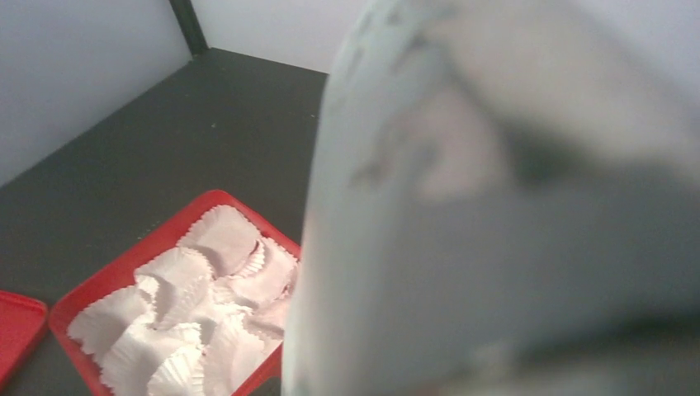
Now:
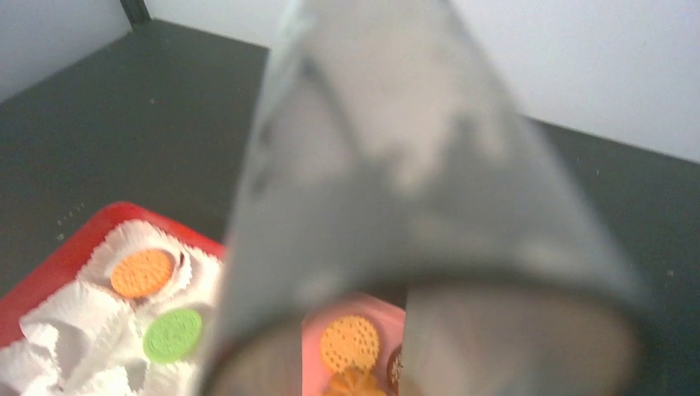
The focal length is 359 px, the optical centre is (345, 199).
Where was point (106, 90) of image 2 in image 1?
[172, 116]
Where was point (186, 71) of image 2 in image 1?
[241, 96]
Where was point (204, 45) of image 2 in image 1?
[256, 71]
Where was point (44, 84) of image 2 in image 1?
[122, 112]
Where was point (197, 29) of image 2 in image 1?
[249, 55]
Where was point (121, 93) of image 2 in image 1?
[186, 118]
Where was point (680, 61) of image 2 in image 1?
out of view
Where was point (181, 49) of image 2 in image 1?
[236, 76]
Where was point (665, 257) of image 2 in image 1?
out of view
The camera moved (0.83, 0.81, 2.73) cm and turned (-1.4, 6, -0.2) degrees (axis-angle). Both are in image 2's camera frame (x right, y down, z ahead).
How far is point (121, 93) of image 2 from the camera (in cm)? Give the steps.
Same point in image 1: (186, 118)
Lens distortion: small
Corrected for the turn = (186, 118) rotated by (1.4, -6, 0.2) degrees = (138, 103)
Parallax in x = 138 - 121 = 17 px
Pixels from centre = 138 - 345 = -207 px
Depth = (focal length * move right - pixels from centre * move ahead) / parallax = (359 * 0.83 - (-207) * 2.73) / 17 = (297.97 - (-565.11)) / 17 = 863.08 / 17 = 50.8 cm
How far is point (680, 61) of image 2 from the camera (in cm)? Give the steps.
Same point in image 1: out of view, so can't triangulate
Depth by eye ≈ 37.7 cm
